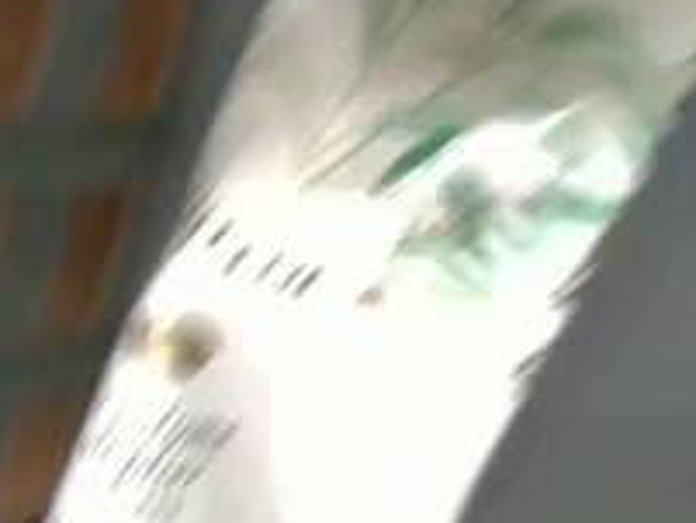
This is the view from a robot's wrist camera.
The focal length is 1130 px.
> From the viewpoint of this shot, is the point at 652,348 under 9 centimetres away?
No
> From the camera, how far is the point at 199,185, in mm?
167 millimetres
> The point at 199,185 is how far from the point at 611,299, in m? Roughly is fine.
0.06 metres
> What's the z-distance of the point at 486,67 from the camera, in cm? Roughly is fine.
15 centimetres
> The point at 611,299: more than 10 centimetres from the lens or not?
Yes
